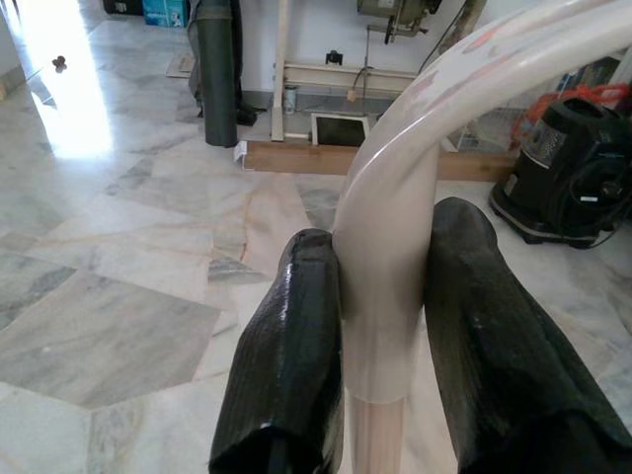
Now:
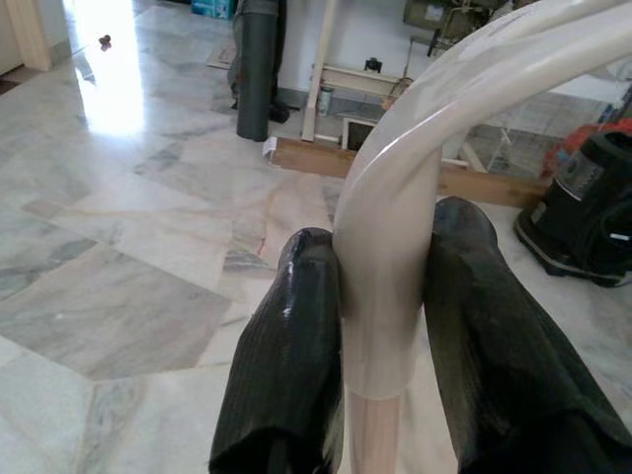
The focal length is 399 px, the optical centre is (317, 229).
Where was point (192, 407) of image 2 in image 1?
[193, 421]
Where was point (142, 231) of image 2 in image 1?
[122, 252]
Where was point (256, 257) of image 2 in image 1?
[239, 263]
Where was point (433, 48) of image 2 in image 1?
[389, 35]
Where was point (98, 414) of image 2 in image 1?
[99, 441]
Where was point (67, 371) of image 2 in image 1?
[62, 403]
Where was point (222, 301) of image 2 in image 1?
[211, 312]
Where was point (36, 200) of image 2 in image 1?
[7, 235]
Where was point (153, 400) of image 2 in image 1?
[153, 419]
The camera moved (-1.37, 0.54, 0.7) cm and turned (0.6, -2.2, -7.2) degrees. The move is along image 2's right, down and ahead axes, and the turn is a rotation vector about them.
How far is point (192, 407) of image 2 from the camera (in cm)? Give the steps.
Match in image 1: (193, 421)
Lens distortion: small
With the camera's turn undone = (193, 421) rotated by (-0.6, 2.2, 7.2) degrees = (186, 408)
Disparity in x = 186 − 192 = -6 px, too small to triangulate
Estimated depth ≈ 77.1 cm
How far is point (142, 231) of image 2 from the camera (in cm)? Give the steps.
Match in image 1: (122, 252)
Lens distortion: small
With the camera's turn undone = (122, 252) rotated by (-0.6, 2.2, 7.2) degrees = (139, 232)
Disparity in x = 139 − 142 = -3 px, too small to triangulate
Estimated depth ≈ 110.7 cm
